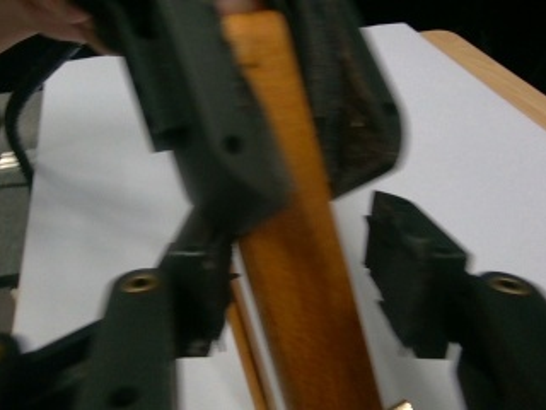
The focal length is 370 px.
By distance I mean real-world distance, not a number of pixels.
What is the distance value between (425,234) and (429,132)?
0.342 meters

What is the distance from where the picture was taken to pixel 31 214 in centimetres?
29.2

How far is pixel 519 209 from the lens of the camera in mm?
318

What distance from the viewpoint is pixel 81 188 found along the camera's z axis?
314 mm

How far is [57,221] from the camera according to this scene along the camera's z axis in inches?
11.37

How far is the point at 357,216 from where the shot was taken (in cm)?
30.7

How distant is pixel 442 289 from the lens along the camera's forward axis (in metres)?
0.075

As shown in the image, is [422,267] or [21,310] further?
[21,310]

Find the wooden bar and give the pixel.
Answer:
(321,342)

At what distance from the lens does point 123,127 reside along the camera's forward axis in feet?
1.224

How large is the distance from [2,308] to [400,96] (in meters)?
0.449

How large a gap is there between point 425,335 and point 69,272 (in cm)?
25.2

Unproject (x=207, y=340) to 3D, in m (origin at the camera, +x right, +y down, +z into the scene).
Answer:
(-0.014, 0.029, 0.079)

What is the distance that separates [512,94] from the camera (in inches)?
18.44

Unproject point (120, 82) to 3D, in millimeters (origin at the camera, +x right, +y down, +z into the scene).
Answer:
(-180, -144, 430)

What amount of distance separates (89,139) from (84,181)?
61mm

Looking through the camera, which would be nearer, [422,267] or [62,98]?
[422,267]

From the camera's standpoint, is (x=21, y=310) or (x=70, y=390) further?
(x=21, y=310)
